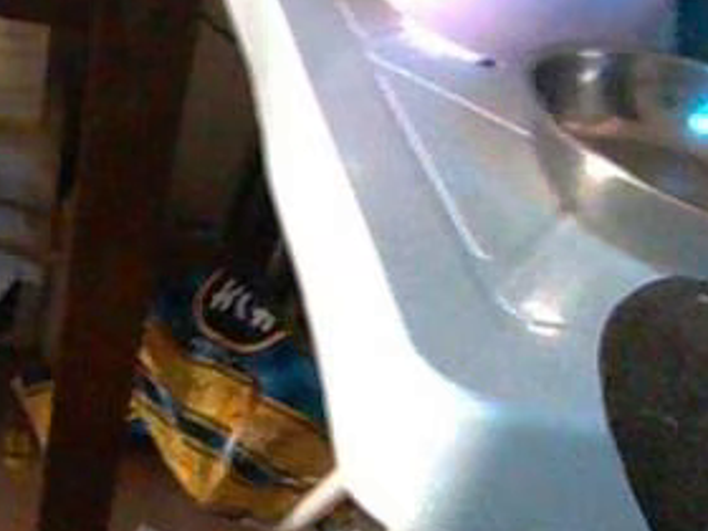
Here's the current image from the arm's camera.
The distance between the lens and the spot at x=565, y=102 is 0.367 metres.
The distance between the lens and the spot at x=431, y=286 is 0.274 metres.
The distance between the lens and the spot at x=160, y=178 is 0.655 metres.
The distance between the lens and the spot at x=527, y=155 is 0.355 metres.
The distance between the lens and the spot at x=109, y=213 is 0.666 metres.
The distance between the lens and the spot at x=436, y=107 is 0.373 metres.
